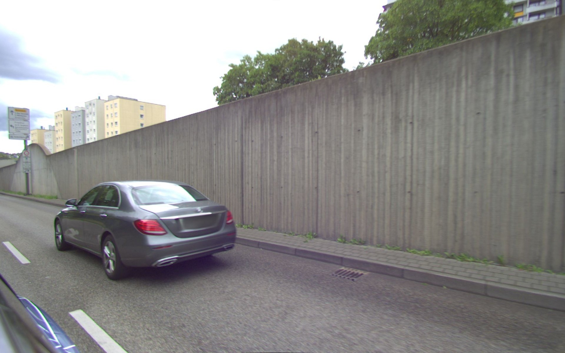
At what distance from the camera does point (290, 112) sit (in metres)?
6.57

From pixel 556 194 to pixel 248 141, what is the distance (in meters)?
5.77

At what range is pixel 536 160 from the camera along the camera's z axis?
394cm

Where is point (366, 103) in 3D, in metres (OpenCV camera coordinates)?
(1.66, -1.30, 5.49)

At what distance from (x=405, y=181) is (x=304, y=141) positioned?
7.39ft

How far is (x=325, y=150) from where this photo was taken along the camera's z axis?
604 cm

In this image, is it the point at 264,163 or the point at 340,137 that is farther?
the point at 264,163

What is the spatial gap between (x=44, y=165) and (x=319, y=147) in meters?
26.4

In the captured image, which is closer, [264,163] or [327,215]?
[327,215]

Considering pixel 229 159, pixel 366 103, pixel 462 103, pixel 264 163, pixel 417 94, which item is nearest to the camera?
pixel 462 103

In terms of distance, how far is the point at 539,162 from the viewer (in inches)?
153

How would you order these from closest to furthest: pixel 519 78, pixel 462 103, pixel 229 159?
1. pixel 519 78
2. pixel 462 103
3. pixel 229 159

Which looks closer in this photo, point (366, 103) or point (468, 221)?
point (468, 221)

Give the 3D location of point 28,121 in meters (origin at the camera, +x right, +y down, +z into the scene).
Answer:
(-23.26, -4.91, 27.33)

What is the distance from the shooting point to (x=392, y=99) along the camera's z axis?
202 inches

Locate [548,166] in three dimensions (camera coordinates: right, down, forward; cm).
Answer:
(356, -11, 386)

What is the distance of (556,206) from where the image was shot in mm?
3808

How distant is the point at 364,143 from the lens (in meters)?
5.50

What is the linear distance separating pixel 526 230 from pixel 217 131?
6.98 metres

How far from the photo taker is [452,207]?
180 inches

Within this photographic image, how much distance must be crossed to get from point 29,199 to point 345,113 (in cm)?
2719

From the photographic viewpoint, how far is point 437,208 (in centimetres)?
470

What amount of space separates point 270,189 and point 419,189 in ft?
10.8
